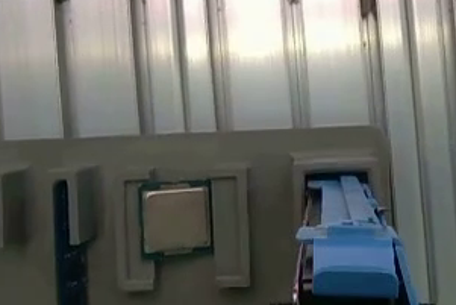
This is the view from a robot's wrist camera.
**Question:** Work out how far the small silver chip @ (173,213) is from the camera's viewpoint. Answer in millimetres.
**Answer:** 293 mm

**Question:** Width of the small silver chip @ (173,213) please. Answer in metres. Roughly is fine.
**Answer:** 0.03 m

